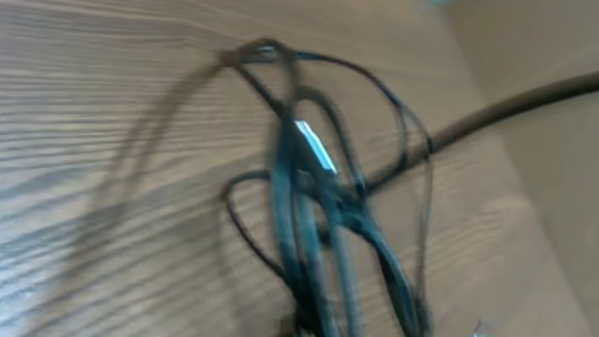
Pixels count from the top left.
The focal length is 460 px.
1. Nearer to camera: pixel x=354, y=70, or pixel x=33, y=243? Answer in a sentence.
It's pixel x=33, y=243.
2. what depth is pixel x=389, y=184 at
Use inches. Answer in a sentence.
It's 18.2 in away.
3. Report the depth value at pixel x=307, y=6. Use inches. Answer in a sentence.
It's 19.4 in away.
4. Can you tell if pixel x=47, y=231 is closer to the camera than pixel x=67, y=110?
Yes.
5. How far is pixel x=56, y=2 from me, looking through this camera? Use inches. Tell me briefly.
Around 10.9 in.
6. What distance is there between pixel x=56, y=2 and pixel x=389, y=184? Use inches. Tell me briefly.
~12.4 in
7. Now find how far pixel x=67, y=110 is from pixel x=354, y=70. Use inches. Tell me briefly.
Somewhere around 12.9 in.
